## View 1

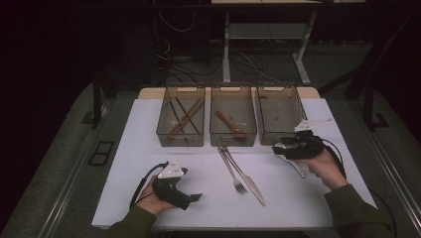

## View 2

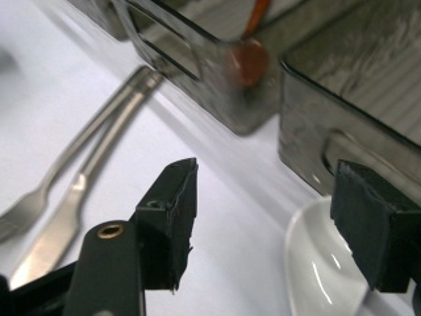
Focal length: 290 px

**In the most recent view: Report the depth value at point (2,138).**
The depth is 0.245 m.

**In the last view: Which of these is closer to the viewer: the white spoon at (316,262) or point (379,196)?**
Point (379,196) sits closer.

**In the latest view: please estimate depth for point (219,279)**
Roughly 0.152 m from the viewpoint.

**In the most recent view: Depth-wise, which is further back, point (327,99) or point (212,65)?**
Point (212,65), it's more distant.

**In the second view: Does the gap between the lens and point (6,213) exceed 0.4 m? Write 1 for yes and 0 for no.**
0

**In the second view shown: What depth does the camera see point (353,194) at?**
Maybe 0.081 m.

